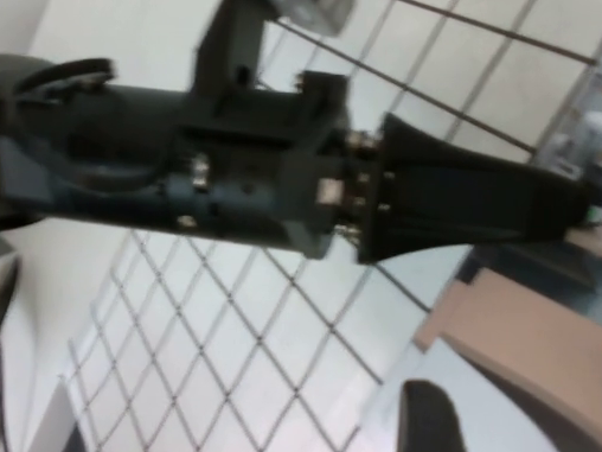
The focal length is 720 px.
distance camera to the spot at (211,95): 245 millimeters.
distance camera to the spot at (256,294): 425 millimeters.
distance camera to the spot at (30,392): 694 millimeters.
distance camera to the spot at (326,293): 374 millimeters.
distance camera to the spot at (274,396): 385 millimeters.
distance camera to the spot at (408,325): 323 millimeters.
